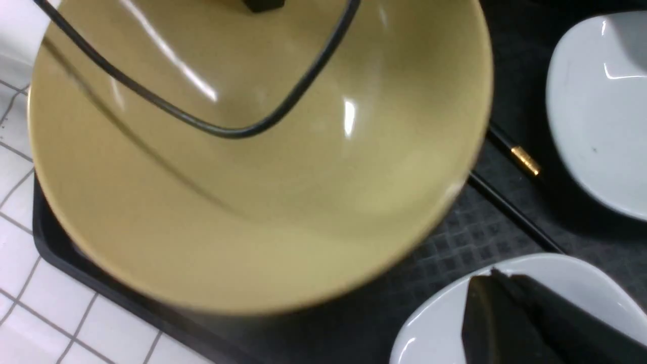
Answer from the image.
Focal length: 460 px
**Question:** is point (613, 25) more distant from the lens than point (500, 328)
**Answer:** yes

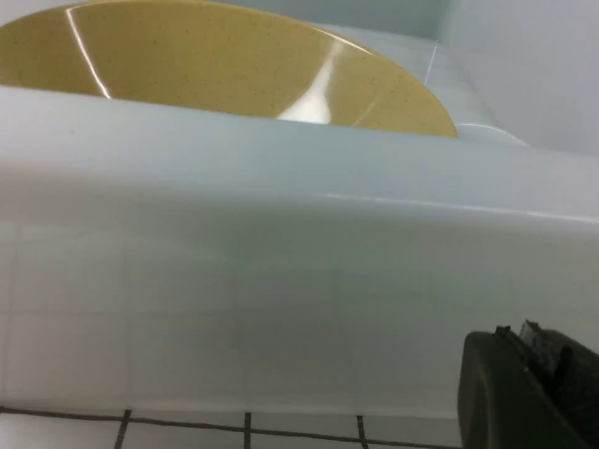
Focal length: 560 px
**Question:** is point (206, 394) more distant from the lens than point (3, 98)
**Answer:** yes

